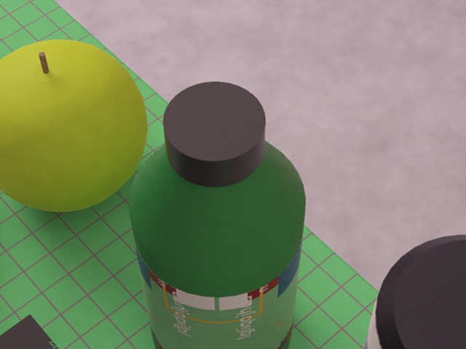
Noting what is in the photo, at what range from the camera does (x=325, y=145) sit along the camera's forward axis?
120.5cm

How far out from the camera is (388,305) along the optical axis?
22.2 centimetres

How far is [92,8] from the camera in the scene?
53.78 inches

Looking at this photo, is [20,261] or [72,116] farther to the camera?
[20,261]

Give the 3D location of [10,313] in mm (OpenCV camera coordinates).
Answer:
(-94, 59, 368)

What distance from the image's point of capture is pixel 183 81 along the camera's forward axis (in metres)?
1.275

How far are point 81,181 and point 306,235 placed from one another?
10.3 cm

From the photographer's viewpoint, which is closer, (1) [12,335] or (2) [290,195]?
(2) [290,195]

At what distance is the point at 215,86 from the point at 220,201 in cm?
3.4

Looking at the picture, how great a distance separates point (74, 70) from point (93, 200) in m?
0.056

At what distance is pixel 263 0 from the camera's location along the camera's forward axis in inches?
54.10

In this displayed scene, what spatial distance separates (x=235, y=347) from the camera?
31.5 centimetres

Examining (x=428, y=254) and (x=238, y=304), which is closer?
(x=428, y=254)

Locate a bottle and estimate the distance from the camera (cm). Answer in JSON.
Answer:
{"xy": [218, 225], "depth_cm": 26.4}

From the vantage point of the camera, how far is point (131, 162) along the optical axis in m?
0.372

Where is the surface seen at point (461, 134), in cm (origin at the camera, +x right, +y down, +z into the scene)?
(31.8, -5.6, 121.6)

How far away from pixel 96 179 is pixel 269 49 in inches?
38.51

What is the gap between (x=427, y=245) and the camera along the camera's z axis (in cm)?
23.3
